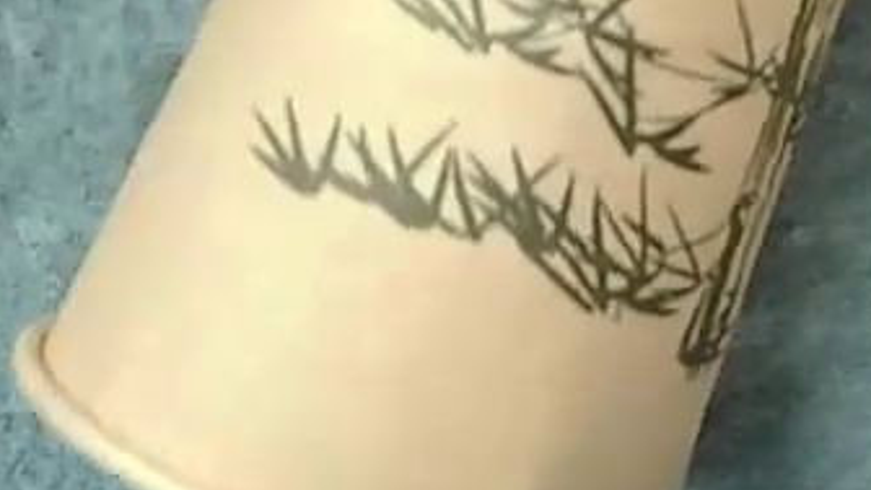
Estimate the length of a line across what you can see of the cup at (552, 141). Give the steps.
Real span ≈ 5.9 cm
Opposite edges: (203, 19), (770, 218)
Span in the image = √((770 − 203)² + (218 − 19)²) = 601 px
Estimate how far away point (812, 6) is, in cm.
11.0
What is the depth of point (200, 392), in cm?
10.3
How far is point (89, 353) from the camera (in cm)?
10.9
